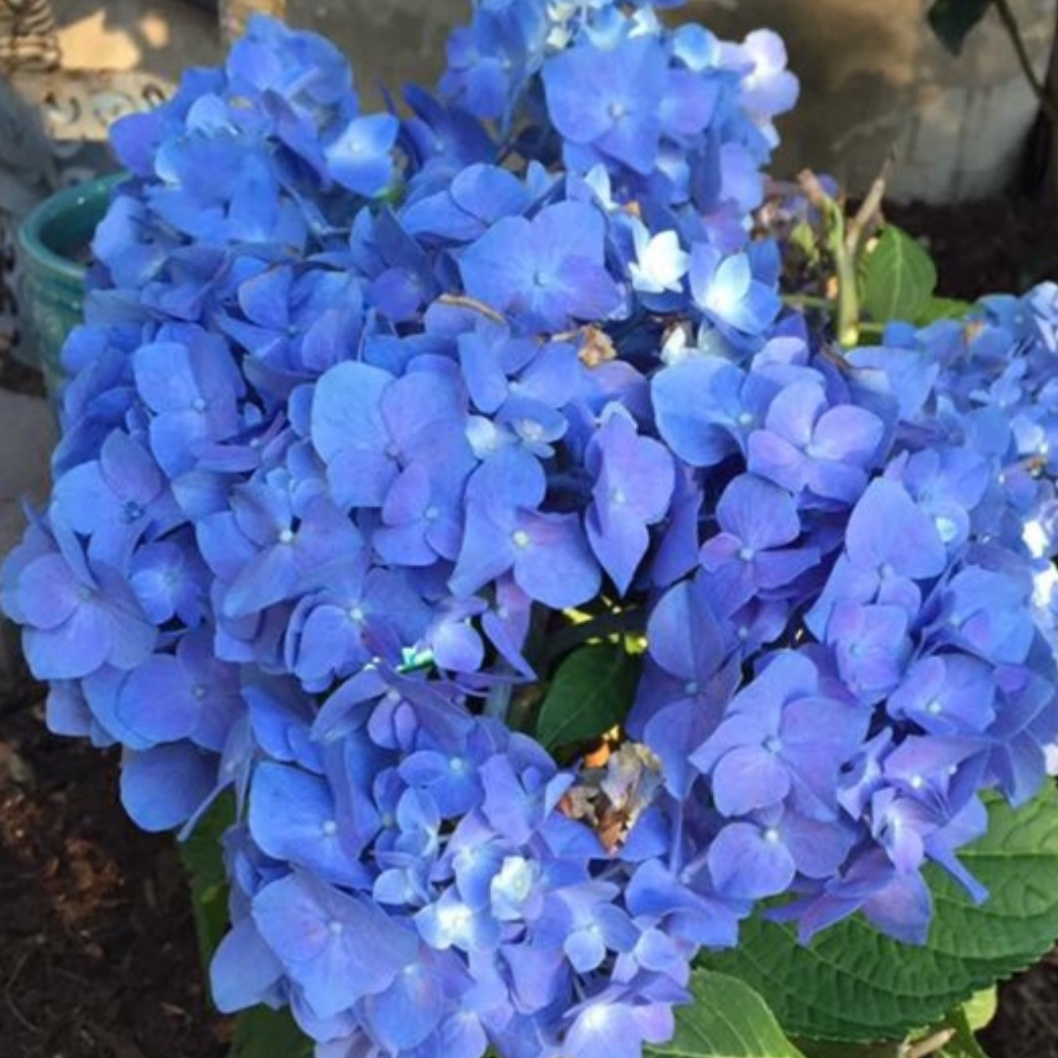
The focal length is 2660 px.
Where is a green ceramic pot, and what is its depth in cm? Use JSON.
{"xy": [57, 270], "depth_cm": 105.5}
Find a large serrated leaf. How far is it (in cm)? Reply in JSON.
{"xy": [955, 947], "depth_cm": 79.0}
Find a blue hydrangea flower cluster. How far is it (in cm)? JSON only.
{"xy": [558, 495], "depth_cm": 69.6}
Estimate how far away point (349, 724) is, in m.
0.68
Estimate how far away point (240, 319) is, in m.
0.72
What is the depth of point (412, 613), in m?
0.68
